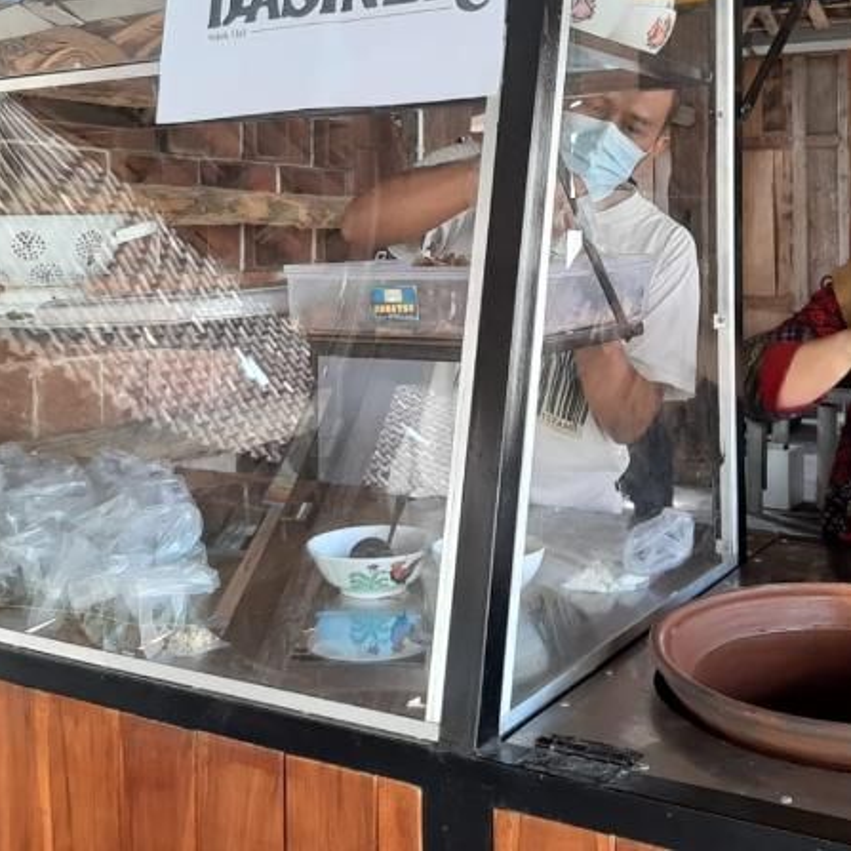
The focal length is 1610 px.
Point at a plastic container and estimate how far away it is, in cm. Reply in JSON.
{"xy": [448, 296], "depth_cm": 143.3}
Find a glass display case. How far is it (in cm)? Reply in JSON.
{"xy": [663, 217], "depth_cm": 163.0}
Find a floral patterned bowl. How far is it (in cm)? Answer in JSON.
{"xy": [37, 244], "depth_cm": 176.1}
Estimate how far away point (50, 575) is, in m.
1.597
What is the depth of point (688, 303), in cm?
165.0
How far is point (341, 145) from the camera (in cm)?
154.2
